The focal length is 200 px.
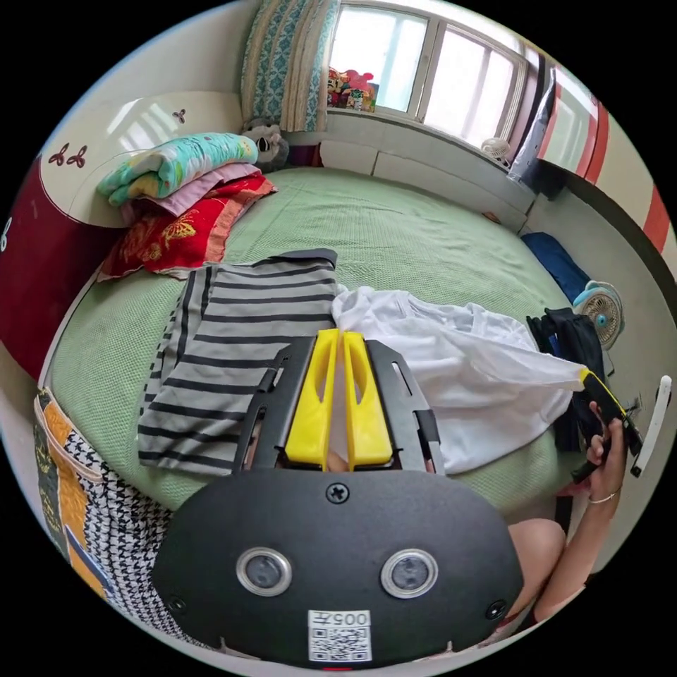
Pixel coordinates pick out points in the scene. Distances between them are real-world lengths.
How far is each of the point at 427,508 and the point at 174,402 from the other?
28.9 cm

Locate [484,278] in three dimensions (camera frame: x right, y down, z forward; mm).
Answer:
(454, -201, 504)

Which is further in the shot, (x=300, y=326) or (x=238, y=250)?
(x=238, y=250)

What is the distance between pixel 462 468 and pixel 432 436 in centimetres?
27.9

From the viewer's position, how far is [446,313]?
1.260 feet

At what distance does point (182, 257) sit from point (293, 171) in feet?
3.273

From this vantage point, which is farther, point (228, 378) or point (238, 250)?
point (238, 250)

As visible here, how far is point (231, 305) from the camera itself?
0.939 feet

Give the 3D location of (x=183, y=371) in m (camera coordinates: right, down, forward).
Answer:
(-0.212, 0.039, 0.216)

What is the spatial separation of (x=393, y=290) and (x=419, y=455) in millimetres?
384

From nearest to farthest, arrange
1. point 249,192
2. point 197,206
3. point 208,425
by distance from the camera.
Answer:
point 208,425, point 197,206, point 249,192

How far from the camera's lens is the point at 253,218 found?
541mm

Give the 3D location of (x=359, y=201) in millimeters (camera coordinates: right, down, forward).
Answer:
(82, -595, 708)

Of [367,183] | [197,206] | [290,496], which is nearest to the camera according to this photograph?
[290,496]

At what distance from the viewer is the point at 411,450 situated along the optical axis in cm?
6.2

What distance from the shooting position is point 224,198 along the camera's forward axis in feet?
1.457

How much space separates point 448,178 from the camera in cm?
97.7

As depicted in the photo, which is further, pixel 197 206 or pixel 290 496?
pixel 197 206

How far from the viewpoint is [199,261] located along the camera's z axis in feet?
1.254

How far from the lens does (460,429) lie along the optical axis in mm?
270

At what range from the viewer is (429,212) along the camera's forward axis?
2.609 feet

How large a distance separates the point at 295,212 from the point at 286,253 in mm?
345

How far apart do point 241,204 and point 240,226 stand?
3.16 inches
